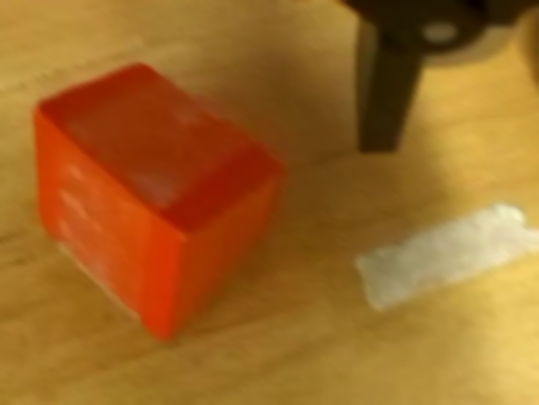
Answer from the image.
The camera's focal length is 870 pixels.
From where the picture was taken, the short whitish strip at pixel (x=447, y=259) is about 193 mm away.
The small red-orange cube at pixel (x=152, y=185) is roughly 50 mm across.
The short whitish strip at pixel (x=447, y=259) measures 13 mm across.
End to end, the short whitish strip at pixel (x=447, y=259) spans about 40 mm.
